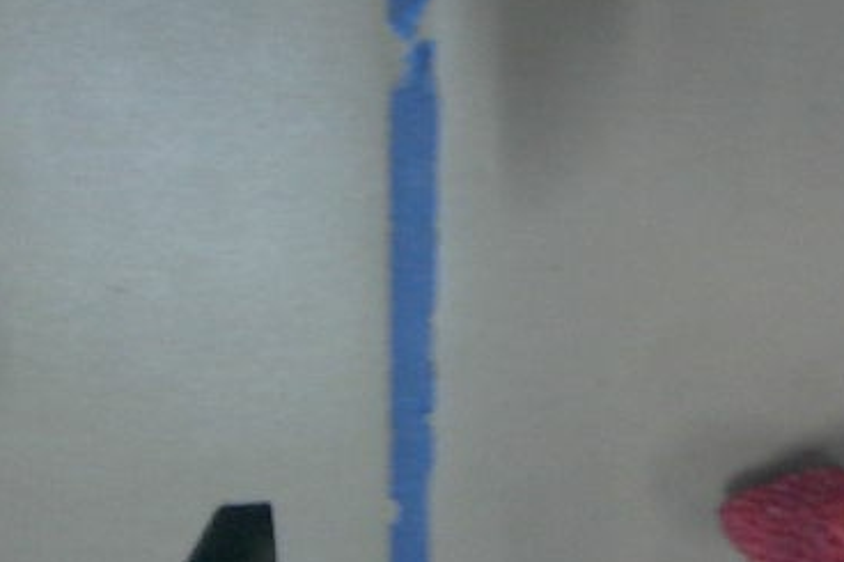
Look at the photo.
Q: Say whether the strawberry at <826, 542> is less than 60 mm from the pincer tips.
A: no
